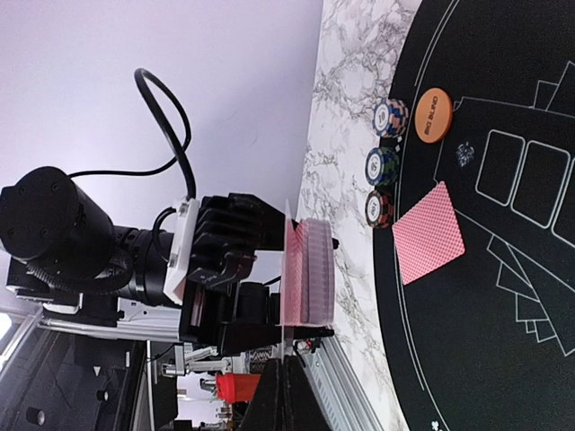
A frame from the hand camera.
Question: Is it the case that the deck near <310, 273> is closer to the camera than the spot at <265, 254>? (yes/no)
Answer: Yes.

